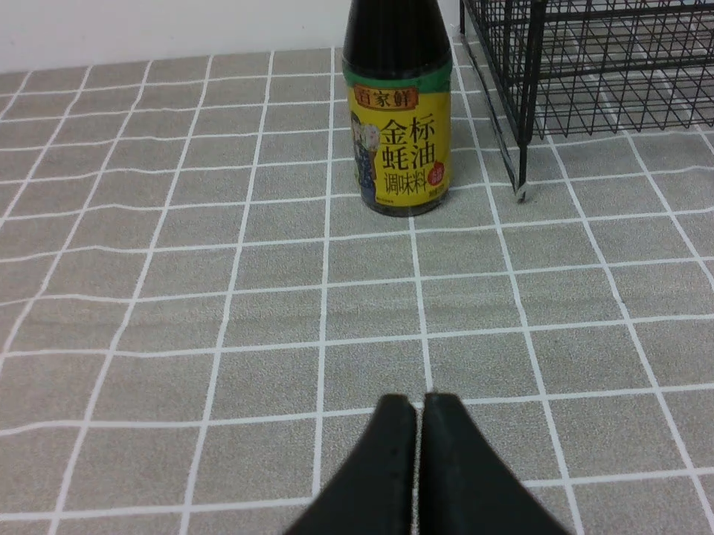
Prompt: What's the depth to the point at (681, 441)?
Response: 26 cm

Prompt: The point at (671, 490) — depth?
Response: 24 cm

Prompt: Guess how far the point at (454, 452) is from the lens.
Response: 9 cm

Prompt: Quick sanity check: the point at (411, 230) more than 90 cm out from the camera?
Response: no

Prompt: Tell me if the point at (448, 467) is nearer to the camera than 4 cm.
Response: no

